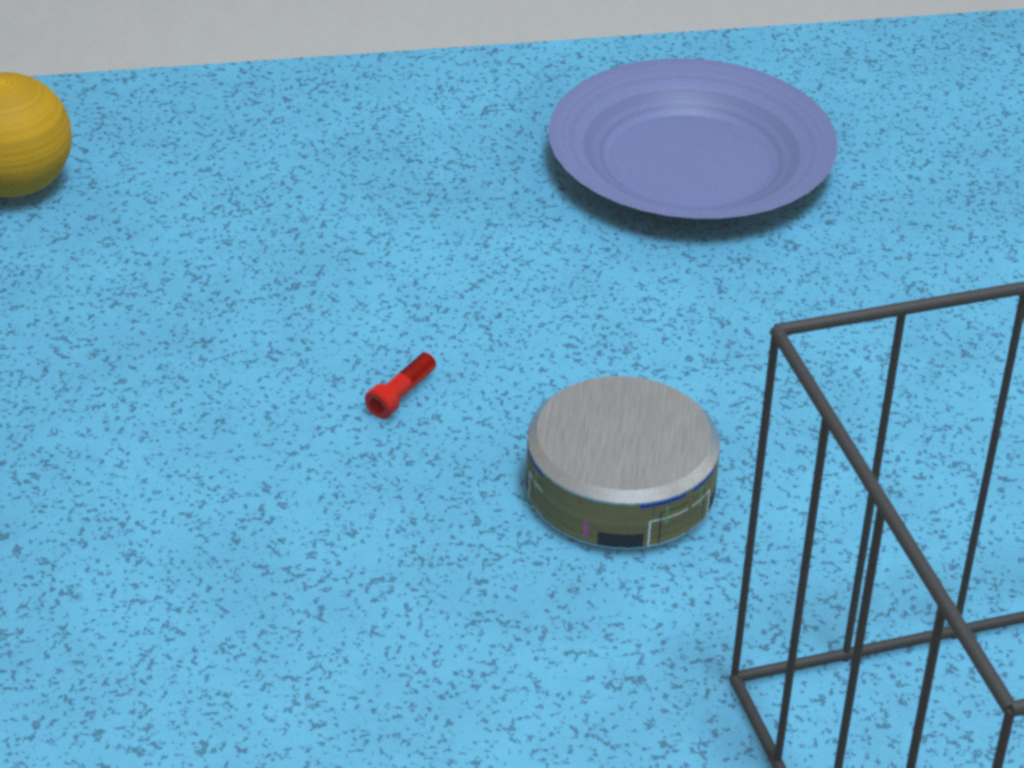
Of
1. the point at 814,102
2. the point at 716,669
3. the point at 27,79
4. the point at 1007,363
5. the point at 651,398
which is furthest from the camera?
the point at 814,102

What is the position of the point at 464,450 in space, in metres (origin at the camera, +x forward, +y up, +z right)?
(1.055, -0.030, -0.022)

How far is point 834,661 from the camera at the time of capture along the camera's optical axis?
0.954m

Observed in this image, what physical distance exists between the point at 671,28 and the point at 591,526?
82.20 inches

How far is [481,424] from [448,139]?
0.782 ft

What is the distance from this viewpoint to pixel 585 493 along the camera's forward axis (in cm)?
98.7

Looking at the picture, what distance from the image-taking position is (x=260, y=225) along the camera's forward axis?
1187mm

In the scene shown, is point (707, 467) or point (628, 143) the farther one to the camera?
point (628, 143)

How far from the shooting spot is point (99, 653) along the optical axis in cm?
95.2

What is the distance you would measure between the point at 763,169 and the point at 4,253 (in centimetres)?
39.8

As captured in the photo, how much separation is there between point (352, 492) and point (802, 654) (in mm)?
215

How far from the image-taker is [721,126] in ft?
4.136

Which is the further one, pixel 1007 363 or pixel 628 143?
pixel 628 143

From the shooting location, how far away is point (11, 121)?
1.158 metres

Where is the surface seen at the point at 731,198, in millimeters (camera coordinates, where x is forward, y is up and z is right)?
(1208, 97, 115)

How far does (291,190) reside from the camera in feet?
3.976

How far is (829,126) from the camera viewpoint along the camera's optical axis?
1234 millimetres
